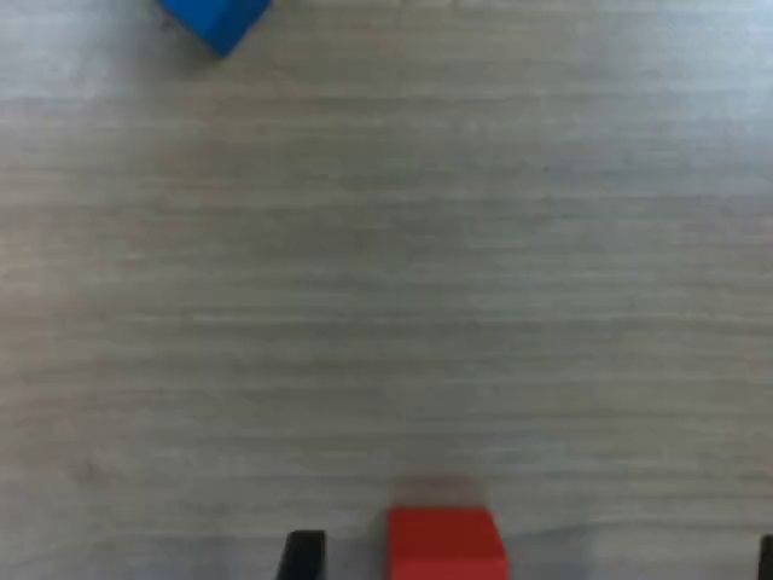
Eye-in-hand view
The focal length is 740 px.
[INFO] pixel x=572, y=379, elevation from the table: 0 mm
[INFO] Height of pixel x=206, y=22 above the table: 25 mm
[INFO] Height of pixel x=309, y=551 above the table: 39 mm
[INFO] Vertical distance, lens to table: 174 mm
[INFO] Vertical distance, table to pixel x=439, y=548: 20 mm
